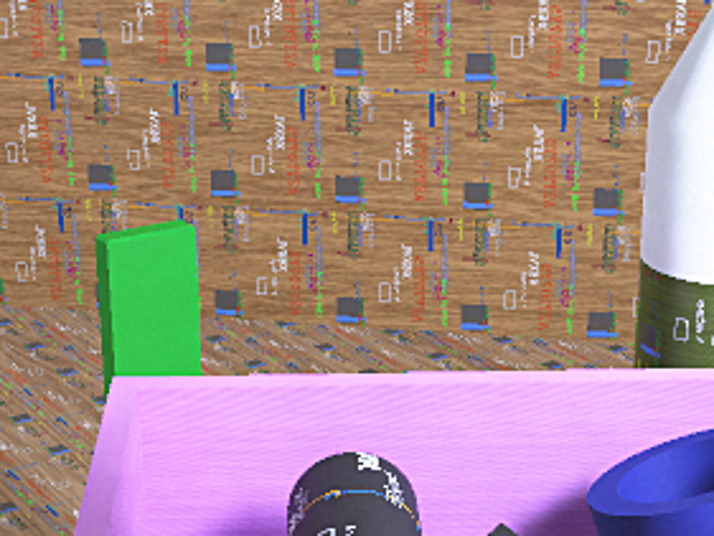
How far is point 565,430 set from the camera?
0.882 metres

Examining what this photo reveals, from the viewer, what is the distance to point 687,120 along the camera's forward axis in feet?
2.909

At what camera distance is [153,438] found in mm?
877

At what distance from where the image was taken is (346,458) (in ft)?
2.701

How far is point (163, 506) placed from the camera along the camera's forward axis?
2.918 feet
